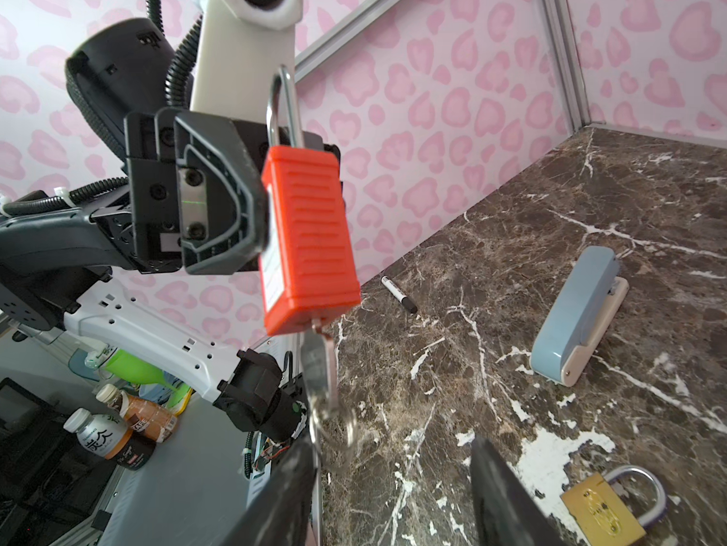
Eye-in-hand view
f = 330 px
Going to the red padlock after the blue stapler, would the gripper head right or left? left
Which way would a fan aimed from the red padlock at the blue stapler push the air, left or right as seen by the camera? right
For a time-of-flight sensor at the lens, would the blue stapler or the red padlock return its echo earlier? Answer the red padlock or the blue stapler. the red padlock
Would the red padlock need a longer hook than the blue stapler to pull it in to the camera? no
